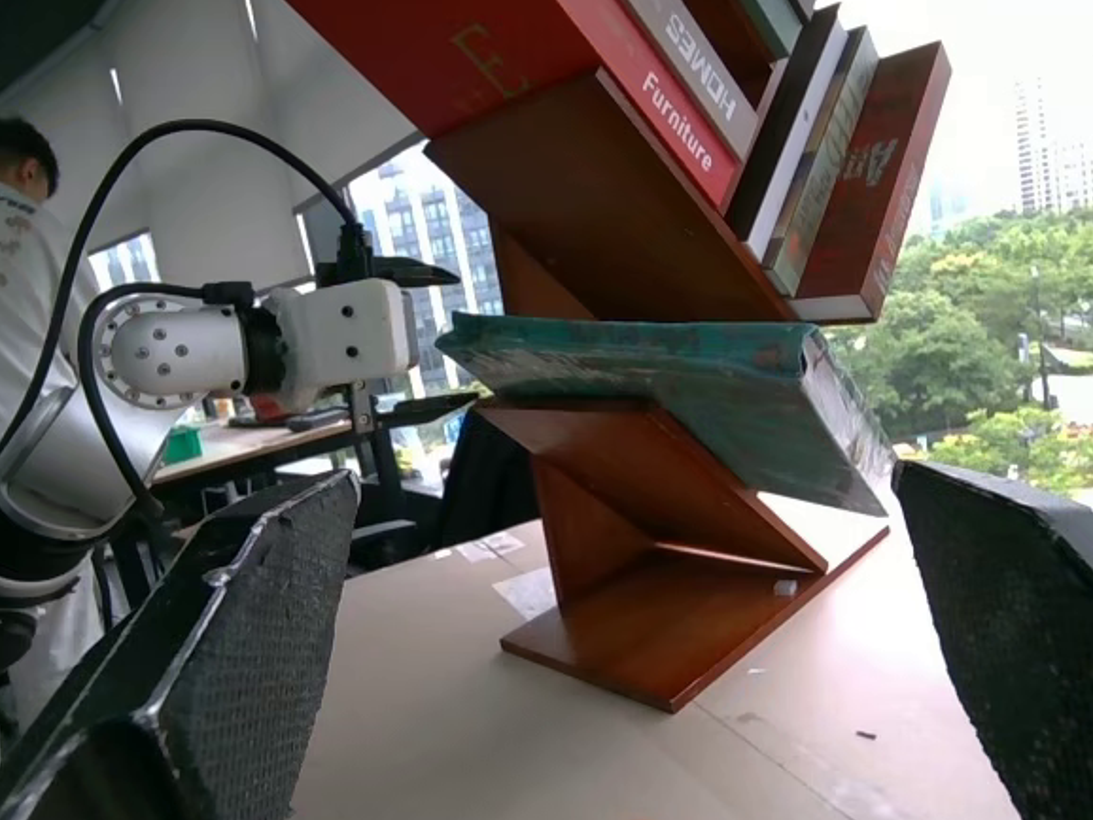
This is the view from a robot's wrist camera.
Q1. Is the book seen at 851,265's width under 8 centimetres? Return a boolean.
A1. true

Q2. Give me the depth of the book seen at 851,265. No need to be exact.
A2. Looks like 38 centimetres.

